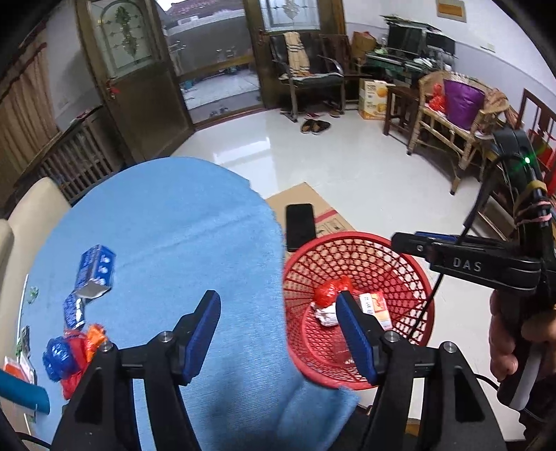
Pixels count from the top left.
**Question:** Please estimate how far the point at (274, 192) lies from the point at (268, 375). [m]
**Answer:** 1.19

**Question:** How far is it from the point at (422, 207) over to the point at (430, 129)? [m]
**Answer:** 0.61

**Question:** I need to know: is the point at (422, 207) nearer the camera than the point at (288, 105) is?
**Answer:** yep

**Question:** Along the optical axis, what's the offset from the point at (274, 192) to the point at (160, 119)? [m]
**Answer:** 0.38

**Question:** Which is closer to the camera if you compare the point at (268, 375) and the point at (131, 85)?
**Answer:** point at (268, 375)

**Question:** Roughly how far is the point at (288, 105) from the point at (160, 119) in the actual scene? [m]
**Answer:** 1.46

